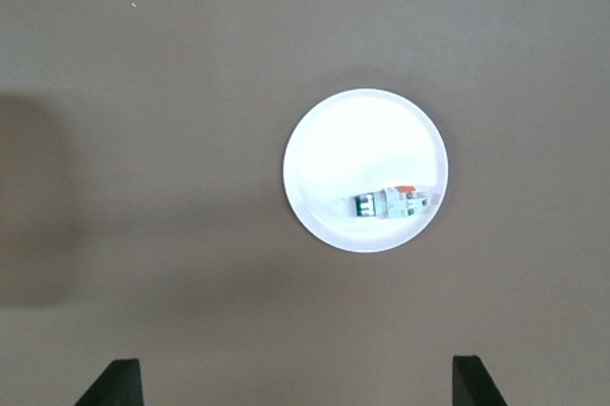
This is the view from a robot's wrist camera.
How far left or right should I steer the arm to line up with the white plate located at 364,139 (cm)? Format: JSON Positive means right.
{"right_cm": 5.1}

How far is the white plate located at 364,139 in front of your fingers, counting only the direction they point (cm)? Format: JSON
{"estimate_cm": 44.3}

